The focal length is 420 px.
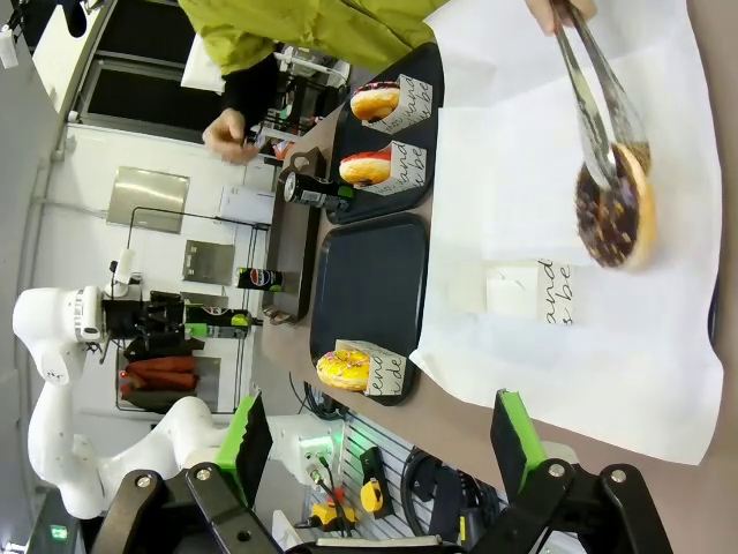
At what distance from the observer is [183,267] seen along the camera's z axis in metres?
3.712

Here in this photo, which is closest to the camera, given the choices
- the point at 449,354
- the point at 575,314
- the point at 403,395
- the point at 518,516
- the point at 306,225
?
the point at 518,516

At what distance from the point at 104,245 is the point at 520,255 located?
4.033 meters

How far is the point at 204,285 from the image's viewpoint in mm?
3778

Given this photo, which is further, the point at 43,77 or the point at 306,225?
the point at 43,77

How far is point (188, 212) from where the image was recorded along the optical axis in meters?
3.747

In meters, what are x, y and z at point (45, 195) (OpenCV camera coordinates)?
(-3.092, -0.854, 3.064)

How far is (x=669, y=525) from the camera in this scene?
222 mm

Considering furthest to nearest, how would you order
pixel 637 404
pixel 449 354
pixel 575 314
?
1. pixel 449 354
2. pixel 575 314
3. pixel 637 404

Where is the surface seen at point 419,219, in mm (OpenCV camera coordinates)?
(65, -87, 546)

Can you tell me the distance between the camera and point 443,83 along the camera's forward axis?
532 millimetres

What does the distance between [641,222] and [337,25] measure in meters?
0.554

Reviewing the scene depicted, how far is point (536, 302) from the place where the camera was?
0.351 m

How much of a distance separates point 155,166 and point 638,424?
4.212 metres

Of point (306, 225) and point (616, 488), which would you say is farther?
point (306, 225)

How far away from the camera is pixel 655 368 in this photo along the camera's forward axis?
0.836 feet

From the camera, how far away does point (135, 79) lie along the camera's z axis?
345.5cm

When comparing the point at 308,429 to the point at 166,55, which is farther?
the point at 166,55

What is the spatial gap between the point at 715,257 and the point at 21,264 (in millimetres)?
4183

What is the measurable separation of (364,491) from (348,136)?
0.718 m

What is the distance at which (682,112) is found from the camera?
0.789 ft

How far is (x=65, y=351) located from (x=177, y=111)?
12.971 ft

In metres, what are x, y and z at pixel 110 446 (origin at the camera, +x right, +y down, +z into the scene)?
(-2.628, 1.626, 3.437)
